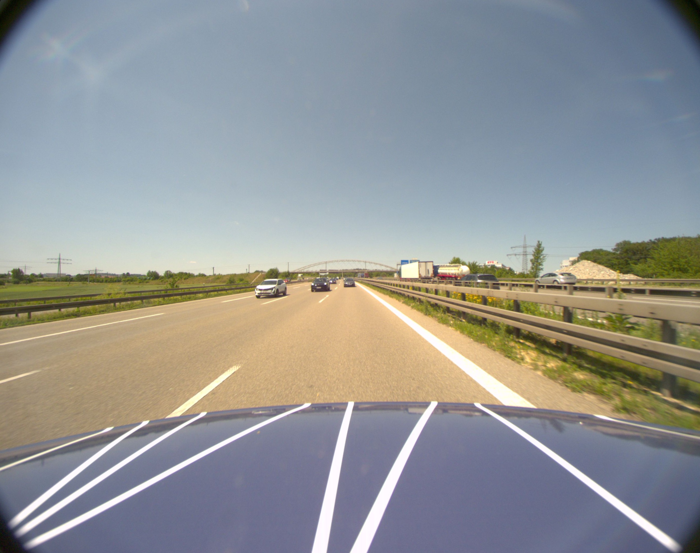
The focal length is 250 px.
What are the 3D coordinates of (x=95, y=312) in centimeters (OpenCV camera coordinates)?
(-1445, 187, 1388)

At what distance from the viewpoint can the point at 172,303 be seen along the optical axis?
61.5 feet

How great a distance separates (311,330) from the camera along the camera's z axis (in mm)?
7818

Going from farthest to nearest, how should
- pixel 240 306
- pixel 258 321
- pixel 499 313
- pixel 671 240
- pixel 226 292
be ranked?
pixel 671 240, pixel 226 292, pixel 240 306, pixel 258 321, pixel 499 313

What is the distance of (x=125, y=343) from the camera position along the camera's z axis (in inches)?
277

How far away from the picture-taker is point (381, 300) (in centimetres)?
1685

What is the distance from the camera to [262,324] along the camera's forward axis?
30.6 feet

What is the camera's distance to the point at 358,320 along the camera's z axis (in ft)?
31.0

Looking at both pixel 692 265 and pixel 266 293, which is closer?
pixel 266 293

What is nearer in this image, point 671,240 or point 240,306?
point 240,306

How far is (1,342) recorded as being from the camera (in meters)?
7.77

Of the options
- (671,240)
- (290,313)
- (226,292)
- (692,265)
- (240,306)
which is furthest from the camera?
(692,265)

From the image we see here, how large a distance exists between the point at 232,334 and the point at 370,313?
5.53 meters

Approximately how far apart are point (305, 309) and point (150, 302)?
41.8 feet

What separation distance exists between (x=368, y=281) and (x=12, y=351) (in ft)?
129

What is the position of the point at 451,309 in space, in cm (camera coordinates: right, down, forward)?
(329, 100, 810)

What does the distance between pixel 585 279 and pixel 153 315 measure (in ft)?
111

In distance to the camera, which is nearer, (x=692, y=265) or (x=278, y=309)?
(x=278, y=309)

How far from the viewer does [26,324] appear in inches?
426

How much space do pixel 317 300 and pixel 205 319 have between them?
8.25 meters

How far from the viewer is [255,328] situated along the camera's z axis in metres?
8.52

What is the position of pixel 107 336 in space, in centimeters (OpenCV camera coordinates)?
(-806, 188, 812)

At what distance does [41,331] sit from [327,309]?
36.9ft
